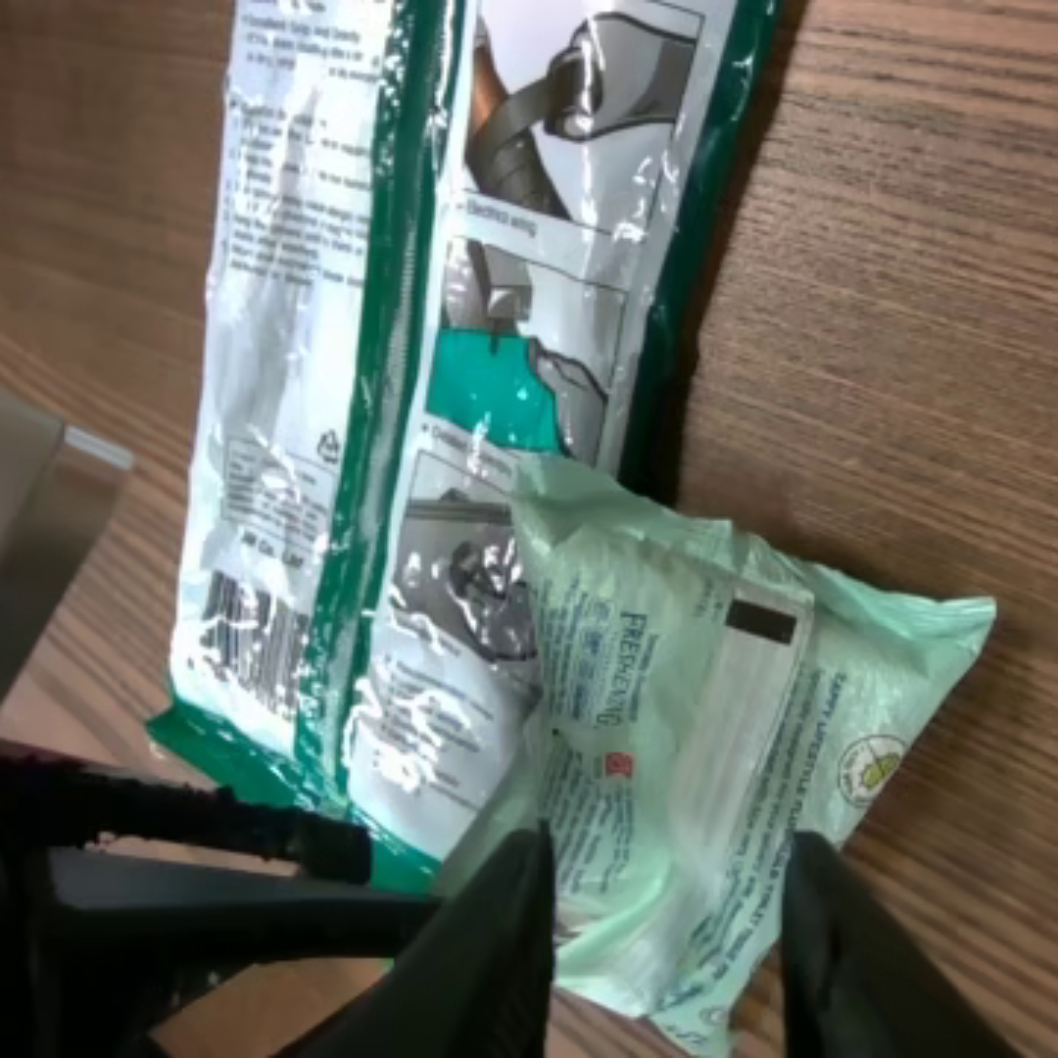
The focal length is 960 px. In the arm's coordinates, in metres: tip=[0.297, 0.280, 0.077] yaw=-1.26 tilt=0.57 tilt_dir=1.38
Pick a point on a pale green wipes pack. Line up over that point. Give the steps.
Pale green wipes pack: pixel (750, 677)
Going straight down, the gripper lands at: (860, 699)
Error right in the picture ≈ -0.016 m
Error up in the picture ≈ 0.003 m
Picture right, in the arm's axes = (cos(yaw), sin(yaw)) = (cos(-1.26), sin(-1.26)) = (0.306, -0.952)
Picture up, in the arm's axes = (-sin(yaw), cos(yaw)) = (0.952, 0.306)
Move = error right × picture right + error up × picture up = -0.016 × (0.306, -0.952) + 0.003 × (0.952, 0.306) = (-0.002, 0.016) m
Goal = tip + move = (0.297, 0.280) + (-0.002, 0.016) = (0.295, 0.296) m
Distance to move = √((-0.002)² + 0.016²) = 0.016 m
Already lined up (within 0.02 m)? 0.016 < 0.02, so yes
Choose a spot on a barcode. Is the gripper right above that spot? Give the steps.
Barcode: pixel (254, 636)
Going straight down, the gripper lands at: (860, 699)
Error right in the picture ≈ -0.166 m
Error up in the picture ≈ -0.017 m (measured parallel to the ground, though from here the point appears above the landing spot)
Picture right, in the arm's axes = (cos(yaw), sin(yaw)) = (cos(-1.26), sin(-1.26)) = (0.306, -0.952)
Picture up, in the arm's axes = (-sin(yaw), cos(yaw)) = (0.952, 0.306)
Move = error right × picture right + error up × picture up = -0.166 × (0.306, -0.952) + (-0.017) × (0.952, 0.306) = (-0.067, 0.153) m
Goal = tip + move = (0.297, 0.280) + (-0.067, 0.153) = (0.230, 0.433) m
Distance to move = √((-0.067)² + 0.153²) = 0.167 m
Lined up (within 0.02 m)? 0.167 ≥ 0.02, so no
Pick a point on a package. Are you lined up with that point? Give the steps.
Package: pixel (477, 163)
Going straight down, the gripper lands at: (860, 699)
Error right in the picture ≈ -0.086 m
Error up in the picture ≈ 0.090 m
Picture right, in the arm's axes = (cos(yaw), sin(yaw)) = (cos(-1.26), sin(-1.26)) = (0.306, -0.952)
Picture up, in the arm's axes = (-sin(yaw), cos(yaw)) = (0.952, 0.306)
Move = error right × picture right + error up × picture up = -0.086 × (0.306, -0.952) + 0.090 × (0.952, 0.306) = (0.059, 0.109) m
Goal = tip + move = (0.297, 0.280) + (0.059, 0.109) = (0.356, 0.389) m
Distance to move = √(0.059² + 0.109²) = 0.124 m
Lined up (within 0.02 m)? 0.124 ≥ 0.02, so no
